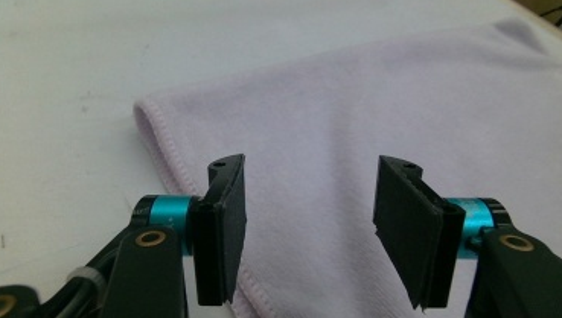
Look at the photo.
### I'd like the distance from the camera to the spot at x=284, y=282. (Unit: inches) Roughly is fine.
5 inches.

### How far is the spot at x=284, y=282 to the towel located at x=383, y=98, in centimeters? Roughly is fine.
15 centimeters.

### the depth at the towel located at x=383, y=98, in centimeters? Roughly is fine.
22 centimeters.

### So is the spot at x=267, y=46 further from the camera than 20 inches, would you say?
No.

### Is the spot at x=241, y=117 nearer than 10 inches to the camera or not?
Yes.

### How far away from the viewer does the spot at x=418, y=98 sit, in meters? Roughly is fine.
0.23 meters.

